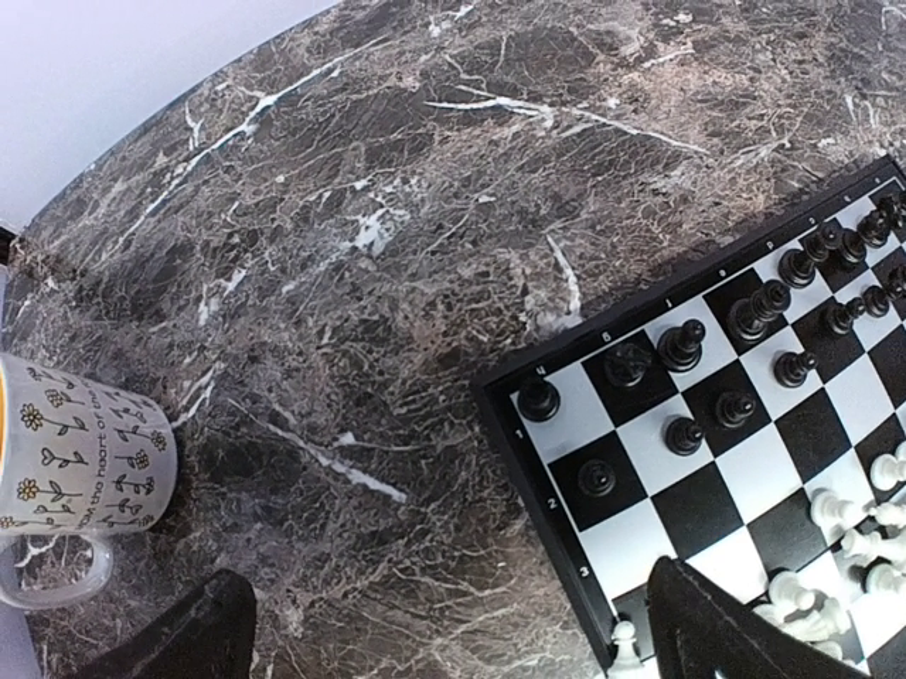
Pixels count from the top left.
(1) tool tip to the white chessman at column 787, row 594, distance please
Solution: Roughly 15.2 centimetres.
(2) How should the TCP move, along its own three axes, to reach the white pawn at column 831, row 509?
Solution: Right 15.7 centimetres; down 3.5 centimetres; forward 4.3 centimetres.
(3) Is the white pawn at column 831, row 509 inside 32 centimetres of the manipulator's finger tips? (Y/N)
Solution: Y.
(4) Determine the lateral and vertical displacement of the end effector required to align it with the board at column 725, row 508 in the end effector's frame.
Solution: Right 11.3 centimetres; down 4.3 centimetres.
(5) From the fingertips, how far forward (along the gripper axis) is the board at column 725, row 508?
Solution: Roughly 6.2 centimetres.
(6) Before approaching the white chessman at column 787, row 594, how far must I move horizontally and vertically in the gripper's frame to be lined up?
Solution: Right 13.6 centimetres; down 6.3 centimetres.
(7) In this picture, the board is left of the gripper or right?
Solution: Right.
